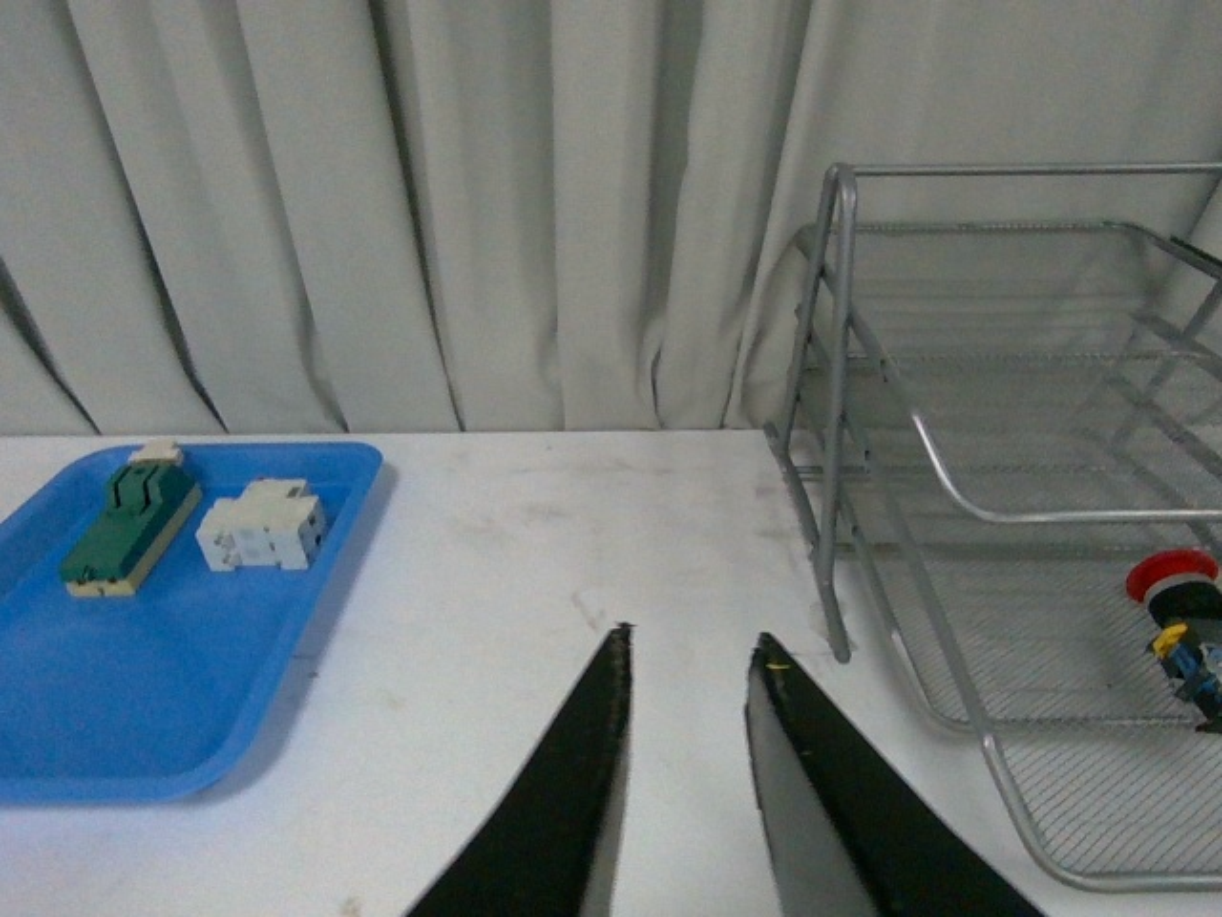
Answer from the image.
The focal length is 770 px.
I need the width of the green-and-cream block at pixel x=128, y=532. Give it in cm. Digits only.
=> 5.4
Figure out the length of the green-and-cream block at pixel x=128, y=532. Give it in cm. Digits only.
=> 12.4
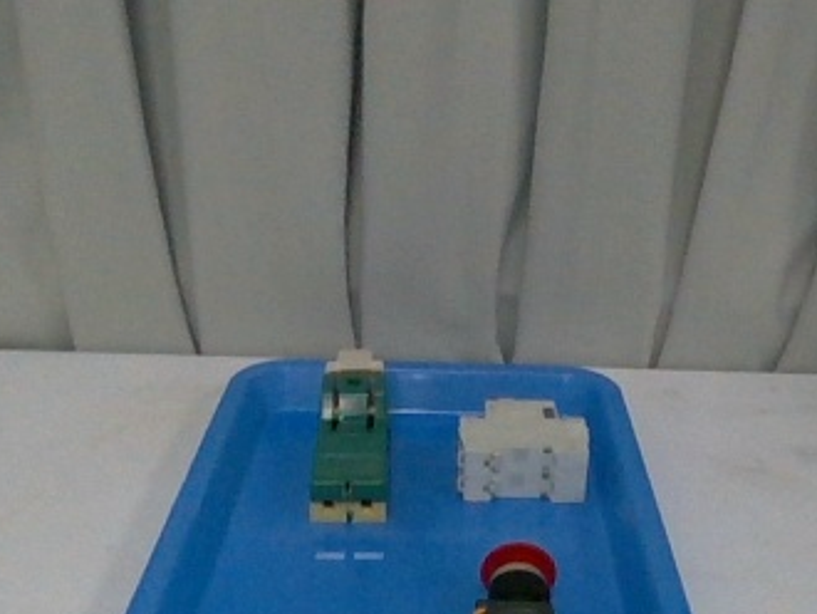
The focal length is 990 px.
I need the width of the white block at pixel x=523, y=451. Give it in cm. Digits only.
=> 7.5
